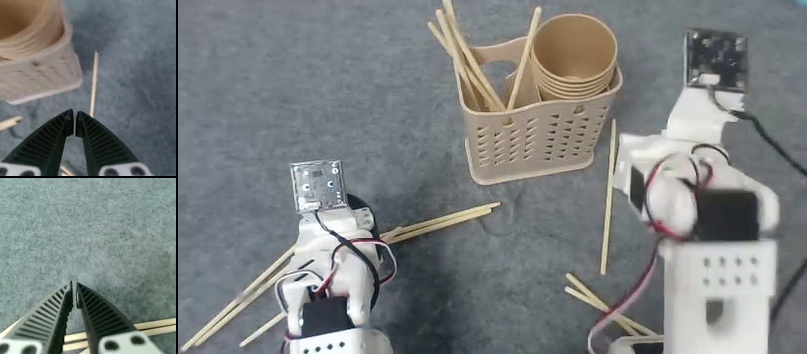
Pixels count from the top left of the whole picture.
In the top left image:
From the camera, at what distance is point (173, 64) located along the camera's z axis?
28.6cm

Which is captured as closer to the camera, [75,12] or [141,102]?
[141,102]

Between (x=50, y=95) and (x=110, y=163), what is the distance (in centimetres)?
22.6

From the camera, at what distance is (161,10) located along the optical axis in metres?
0.311

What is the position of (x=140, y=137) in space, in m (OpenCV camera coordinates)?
(0.083, 0.079, 0.264)

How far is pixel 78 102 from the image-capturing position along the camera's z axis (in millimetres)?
284

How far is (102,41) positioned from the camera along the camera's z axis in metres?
0.306

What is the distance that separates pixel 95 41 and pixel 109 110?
128 millimetres

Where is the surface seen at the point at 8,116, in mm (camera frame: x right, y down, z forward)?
(-140, 49, 291)

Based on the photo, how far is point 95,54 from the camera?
0.301 m

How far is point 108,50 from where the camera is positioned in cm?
30.1

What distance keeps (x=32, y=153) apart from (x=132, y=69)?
23.9 centimetres

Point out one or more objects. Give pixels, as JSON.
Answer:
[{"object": "basket", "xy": [31, 77]}]

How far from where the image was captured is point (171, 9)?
310 mm

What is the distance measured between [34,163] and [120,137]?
20.8cm

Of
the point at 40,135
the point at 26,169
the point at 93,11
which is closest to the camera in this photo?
the point at 26,169

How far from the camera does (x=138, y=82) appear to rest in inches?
11.17

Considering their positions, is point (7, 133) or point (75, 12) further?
point (75, 12)
